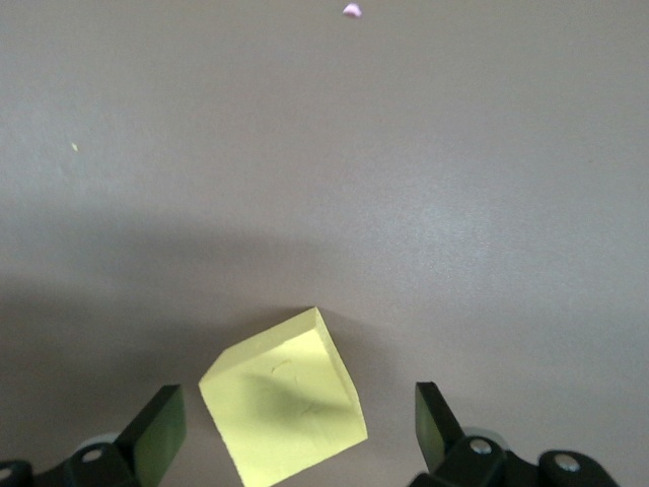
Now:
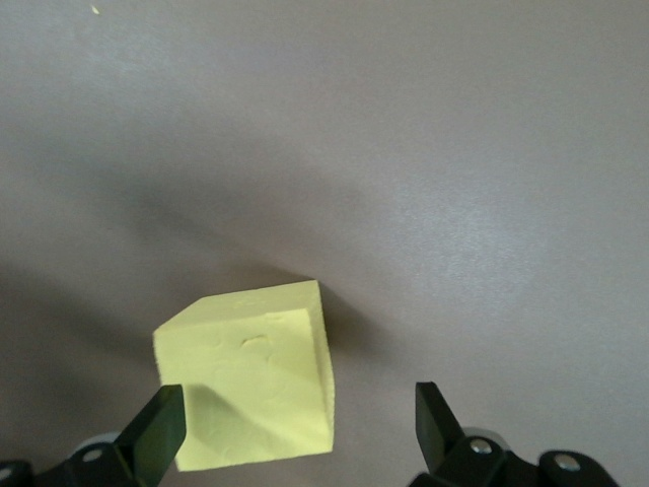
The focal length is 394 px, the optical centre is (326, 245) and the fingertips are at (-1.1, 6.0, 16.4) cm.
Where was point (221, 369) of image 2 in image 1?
[260, 399]
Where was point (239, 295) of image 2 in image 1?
[257, 337]
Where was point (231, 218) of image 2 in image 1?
[232, 278]
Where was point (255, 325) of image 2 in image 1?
[277, 353]
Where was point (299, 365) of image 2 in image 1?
[322, 376]
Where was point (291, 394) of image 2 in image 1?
[322, 403]
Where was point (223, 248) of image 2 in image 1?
[232, 303]
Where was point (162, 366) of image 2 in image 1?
[213, 410]
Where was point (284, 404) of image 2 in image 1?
[319, 413]
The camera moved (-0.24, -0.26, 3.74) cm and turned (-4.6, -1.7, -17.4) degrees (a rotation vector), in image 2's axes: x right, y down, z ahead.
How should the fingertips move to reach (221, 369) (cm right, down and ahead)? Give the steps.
Match in image 1: (260, 399)
Lens distortion: small
Without the rotation = (260, 399) rotated by (4.6, 1.7, 17.4) degrees = (236, 339)
Disparity in y = 339 - 369 = -30 px
Pixels from centre = 339 - 245 = 94 px
Depth = (focal length * move down - pixels from centre * move ahead) / disparity = (394 * (-0.26) - 94 * 3.74) / (-30) = (-102.44 - 351.56) / (-30) = -454 / (-30) = 15.1 cm
Right of the camera = (x - centre x) * depth / focal length = (221 - 326) * 15.1 / 394 = -4.0 cm
Down from the camera = (y - centre y) * depth / focal length = (369 - 245) * 15.1 / 394 = 4.8 cm
From the fingertips = (right, down, depth) - fingertips = (-4.0, 4.8, 15.1) - (-1.1, 6.0, 16.4) = (-2.9, -1.2, -1.3) cm
Between the fingers? maybe
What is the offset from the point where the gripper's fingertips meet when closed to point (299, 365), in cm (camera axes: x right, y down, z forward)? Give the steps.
Match in image 1: (322, 376)
Lens distortion: small
Without the rotation = (322, 376) rotated by (4.6, 1.7, 17.4) degrees = (300, 337)
Disparity in y = 337 - 365 = -28 px
Pixels from centre = 337 - 245 = 92 px
Depth = (focal length * move down - pixels from centre * move ahead) / disparity = (394 * (-0.26) - 92 * 3.74) / (-28) = (-102.44 - 344.08) / (-28) = -446.52 / (-28) = 15.9 cm
Right of the camera = (x - centre x) * depth / focal length = (299 - 326) * 15.9 / 394 = -1.1 cm
Down from the camera = (y - centre y) * depth / focal length = (365 - 245) * 15.9 / 394 = 4.8 cm
From the fingertips = (right, down, depth) - fingertips = (-1.1, 4.8, 15.9) - (-1.1, 6.0, 16.4) = (0.0, -1.2, -0.5) cm
Between the fingers? maybe
